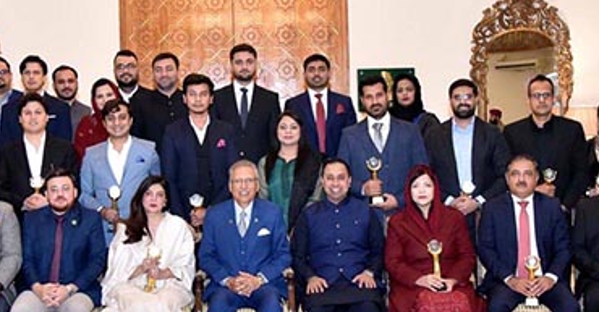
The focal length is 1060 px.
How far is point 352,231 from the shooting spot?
5.78 m

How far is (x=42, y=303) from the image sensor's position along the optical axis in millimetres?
5541

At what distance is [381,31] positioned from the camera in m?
9.66

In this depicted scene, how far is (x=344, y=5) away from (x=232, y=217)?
4.33m

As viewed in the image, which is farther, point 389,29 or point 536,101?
point 389,29

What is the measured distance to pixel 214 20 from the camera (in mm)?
9757

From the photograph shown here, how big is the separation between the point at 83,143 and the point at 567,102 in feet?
15.6

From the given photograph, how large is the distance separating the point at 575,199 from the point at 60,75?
354cm

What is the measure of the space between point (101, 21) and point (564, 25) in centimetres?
418

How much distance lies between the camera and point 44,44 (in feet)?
31.5

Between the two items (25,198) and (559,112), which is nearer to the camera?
(25,198)

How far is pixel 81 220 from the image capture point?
227 inches

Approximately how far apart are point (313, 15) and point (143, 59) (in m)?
1.62

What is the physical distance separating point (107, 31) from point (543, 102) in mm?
4558

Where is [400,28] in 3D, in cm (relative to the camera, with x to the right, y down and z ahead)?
(92, -116, 966)

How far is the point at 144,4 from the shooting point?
9.69 metres

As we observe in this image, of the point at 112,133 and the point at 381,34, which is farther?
the point at 381,34

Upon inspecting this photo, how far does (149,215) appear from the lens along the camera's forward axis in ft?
18.9

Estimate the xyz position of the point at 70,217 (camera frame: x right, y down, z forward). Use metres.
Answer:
(-1.25, 0.34, 5.74)

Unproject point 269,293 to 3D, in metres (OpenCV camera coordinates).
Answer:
(-0.16, 0.73, 5.59)

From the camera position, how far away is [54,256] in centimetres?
570
